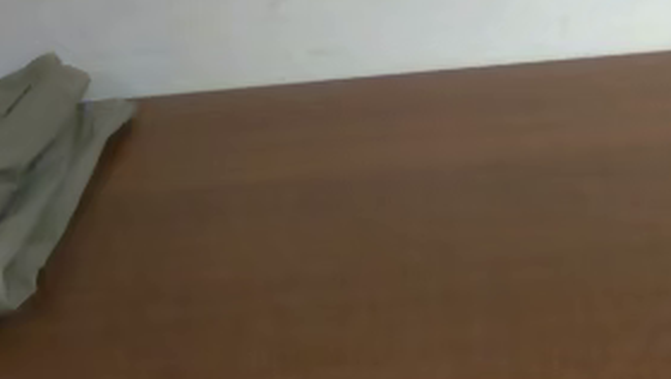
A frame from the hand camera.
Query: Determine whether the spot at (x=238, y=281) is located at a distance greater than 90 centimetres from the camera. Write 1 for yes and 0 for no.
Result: 0
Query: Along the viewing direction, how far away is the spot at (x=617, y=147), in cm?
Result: 49 centimetres
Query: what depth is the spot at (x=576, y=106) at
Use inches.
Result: 21 inches
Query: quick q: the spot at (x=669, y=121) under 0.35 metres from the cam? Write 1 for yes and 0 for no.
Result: 0
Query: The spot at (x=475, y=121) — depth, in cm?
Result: 55 centimetres
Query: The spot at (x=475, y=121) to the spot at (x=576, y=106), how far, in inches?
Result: 3 inches
